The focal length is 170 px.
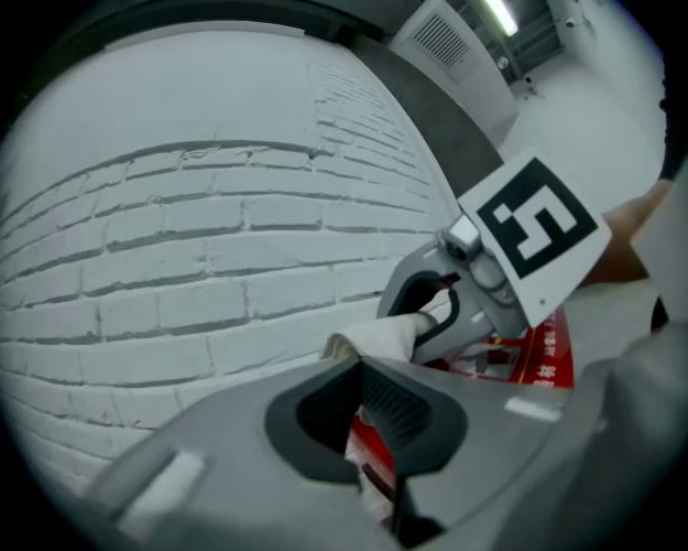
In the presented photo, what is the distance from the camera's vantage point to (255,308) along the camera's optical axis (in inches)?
7.60

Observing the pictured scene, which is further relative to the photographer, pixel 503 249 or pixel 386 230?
pixel 386 230

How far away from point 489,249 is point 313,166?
313mm

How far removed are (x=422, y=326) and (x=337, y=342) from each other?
8.3 centimetres

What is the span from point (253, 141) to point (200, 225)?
18.4 cm

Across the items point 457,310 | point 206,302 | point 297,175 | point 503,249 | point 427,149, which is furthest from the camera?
point 427,149

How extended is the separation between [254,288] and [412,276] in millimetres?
184

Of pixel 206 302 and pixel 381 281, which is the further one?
pixel 381 281

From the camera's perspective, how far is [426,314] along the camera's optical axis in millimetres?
159

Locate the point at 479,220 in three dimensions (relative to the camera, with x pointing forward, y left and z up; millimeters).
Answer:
(81, -82, 33)

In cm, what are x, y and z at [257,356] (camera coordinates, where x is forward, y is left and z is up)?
(18.0, 10.7, -9.9)

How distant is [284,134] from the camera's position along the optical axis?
261 mm

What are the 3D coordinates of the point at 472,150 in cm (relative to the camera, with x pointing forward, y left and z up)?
(36.1, -39.8, 39.3)

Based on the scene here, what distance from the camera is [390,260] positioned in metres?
0.304

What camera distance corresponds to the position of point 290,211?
24.1cm

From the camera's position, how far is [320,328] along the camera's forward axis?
22.2 cm

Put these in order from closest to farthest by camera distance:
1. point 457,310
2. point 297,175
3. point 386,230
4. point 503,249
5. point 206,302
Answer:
1. point 503,249
2. point 457,310
3. point 206,302
4. point 297,175
5. point 386,230

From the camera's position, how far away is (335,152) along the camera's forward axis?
31.4 centimetres

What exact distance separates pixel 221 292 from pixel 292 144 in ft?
0.954

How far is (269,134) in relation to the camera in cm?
24.7

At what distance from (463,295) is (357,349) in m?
0.087

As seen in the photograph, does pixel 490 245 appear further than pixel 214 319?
No

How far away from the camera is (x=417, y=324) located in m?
0.139
